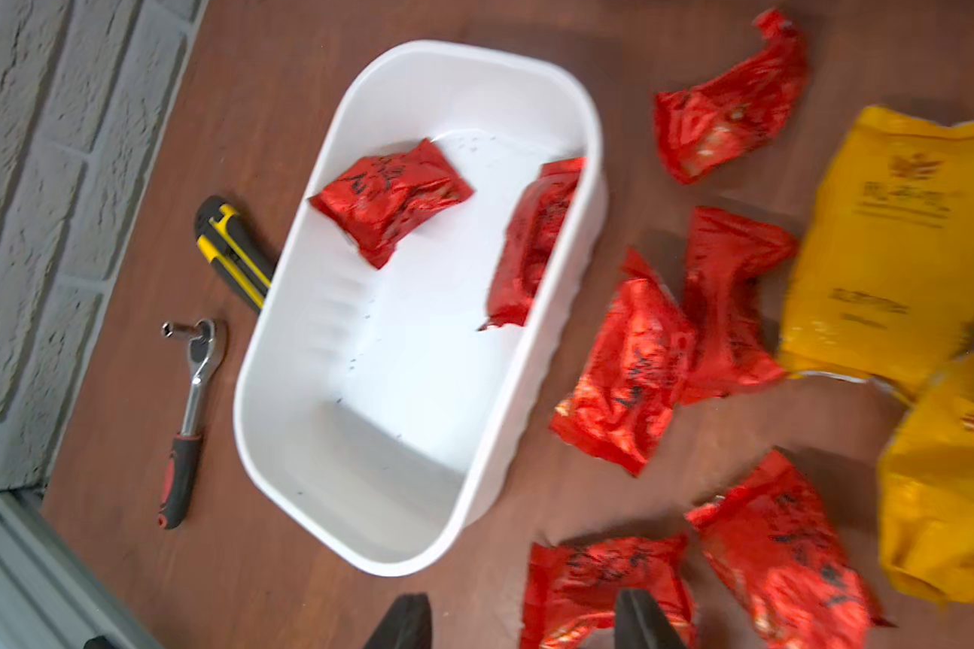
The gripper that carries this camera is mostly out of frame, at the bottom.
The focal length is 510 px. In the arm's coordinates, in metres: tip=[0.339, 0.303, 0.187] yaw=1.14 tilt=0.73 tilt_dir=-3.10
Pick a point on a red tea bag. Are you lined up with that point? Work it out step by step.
Red tea bag: pixel (718, 119)
Going straight down, the gripper lands at: (661, 505)
Offset right in the picture ≈ 0.037 m
Offset up in the picture ≈ 0.172 m
Picture right, in the arm's axes = (cos(yaw), sin(yaw)) = (cos(1.14), sin(1.14)) = (0.418, 0.909)
Picture up, in the arm's axes = (-sin(yaw), cos(yaw)) = (-0.909, 0.418)
Move = offset right × picture right + offset up × picture up = 0.037 × (0.418, 0.909) + 0.172 × (-0.909, 0.418) = (-0.141, 0.106) m
Goal = tip + move = (0.339, 0.303) + (-0.141, 0.106) = (0.198, 0.409) m
Length of the move = √((-0.141)² + 0.106²) = 0.176 m
Lined up (within 0.02 m)? 0.176 ≥ 0.02, so no
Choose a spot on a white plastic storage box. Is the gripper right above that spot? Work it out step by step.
White plastic storage box: pixel (381, 398)
Going straight down, the gripper lands at: (661, 505)
Offset right in the picture ≈ -0.175 m
Offset up in the picture ≈ 0.053 m
Picture right, in the arm's axes = (cos(yaw), sin(yaw)) = (cos(1.14), sin(1.14)) = (0.418, 0.909)
Picture up, in the arm's axes = (-sin(yaw), cos(yaw)) = (-0.909, 0.418)
Move = offset right × picture right + offset up × picture up = -0.175 × (0.418, 0.909) + 0.053 × (-0.909, 0.418) = (-0.121, -0.137) m
Goal = tip + move = (0.339, 0.303) + (-0.121, -0.137) = (0.218, 0.166) m
Length of the move = √((-0.121)² + (-0.137)²) = 0.183 m
Lined up (within 0.02 m)? 0.183 ≥ 0.02, so no
